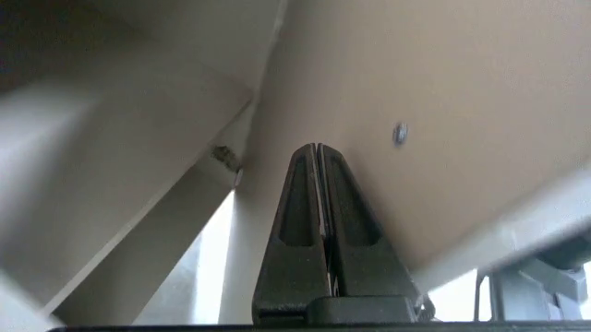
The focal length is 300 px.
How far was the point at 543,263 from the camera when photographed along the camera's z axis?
1.260ft

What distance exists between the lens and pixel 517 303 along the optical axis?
333 mm
